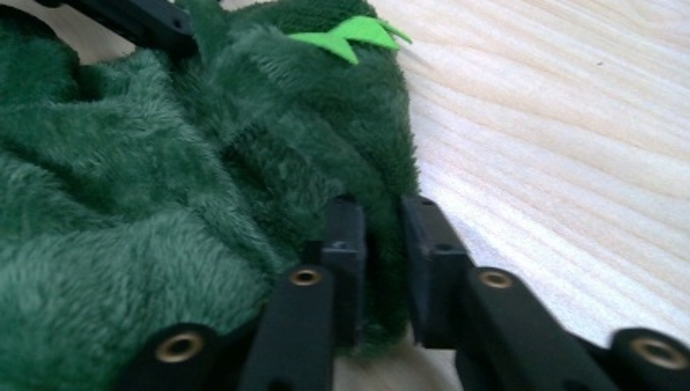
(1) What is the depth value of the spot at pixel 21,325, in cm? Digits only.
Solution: 6.2
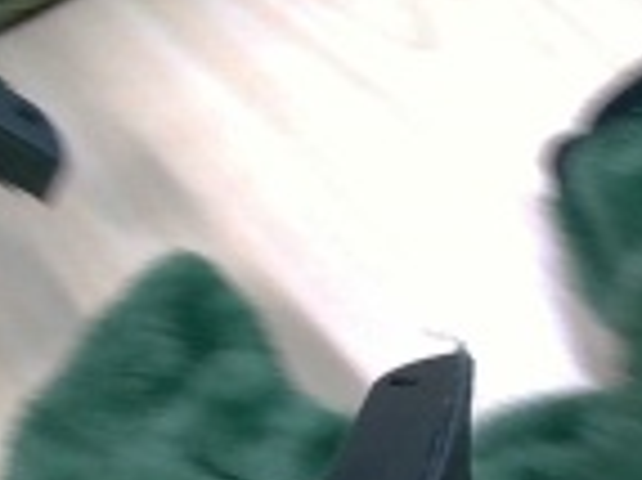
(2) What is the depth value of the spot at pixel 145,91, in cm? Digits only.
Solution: 29.0
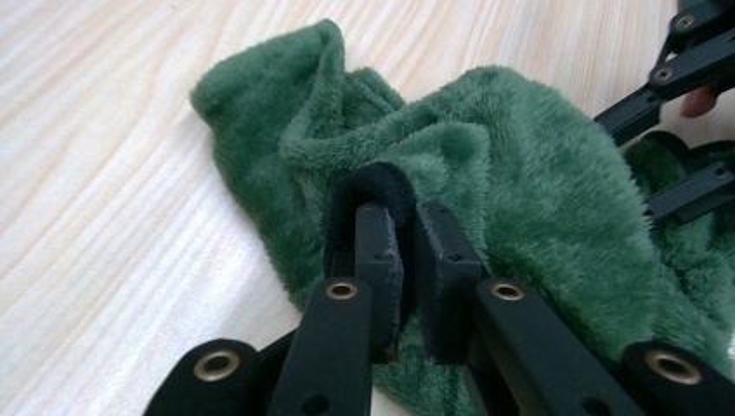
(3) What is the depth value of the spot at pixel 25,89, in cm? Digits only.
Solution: 17.7
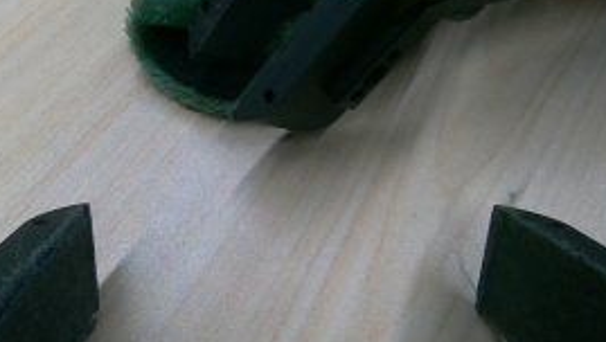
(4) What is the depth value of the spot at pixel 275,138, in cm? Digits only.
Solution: 12.4
